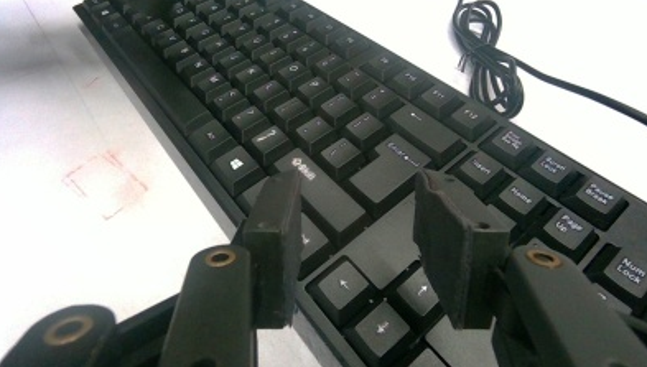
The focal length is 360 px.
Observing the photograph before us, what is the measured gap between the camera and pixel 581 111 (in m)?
0.197

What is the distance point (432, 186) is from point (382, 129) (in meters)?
0.076

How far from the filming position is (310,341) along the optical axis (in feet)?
0.424

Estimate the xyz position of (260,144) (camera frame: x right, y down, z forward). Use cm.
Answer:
(-2.9, -1.8, 16.4)

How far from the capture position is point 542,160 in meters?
0.147

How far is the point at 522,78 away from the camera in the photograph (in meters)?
0.214

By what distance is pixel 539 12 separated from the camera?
260mm

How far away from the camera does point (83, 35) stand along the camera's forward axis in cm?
26.8

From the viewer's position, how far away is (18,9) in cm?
29.6

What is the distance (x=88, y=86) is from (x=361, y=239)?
21.0cm

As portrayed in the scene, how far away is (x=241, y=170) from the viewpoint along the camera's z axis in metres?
0.156

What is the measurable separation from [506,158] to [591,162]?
0.061 metres

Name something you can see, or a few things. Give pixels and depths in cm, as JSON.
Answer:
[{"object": "faint red square", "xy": [102, 185], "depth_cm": 18.0}, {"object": "arrow keys", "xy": [344, 285], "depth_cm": 12.4}]

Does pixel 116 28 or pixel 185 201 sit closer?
pixel 185 201

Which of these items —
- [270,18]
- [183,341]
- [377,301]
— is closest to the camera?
[183,341]

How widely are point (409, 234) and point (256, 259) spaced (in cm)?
7.9

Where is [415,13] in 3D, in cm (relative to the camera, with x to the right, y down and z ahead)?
(6.9, -12.6, 26.3)

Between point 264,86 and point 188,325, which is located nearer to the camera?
point 188,325
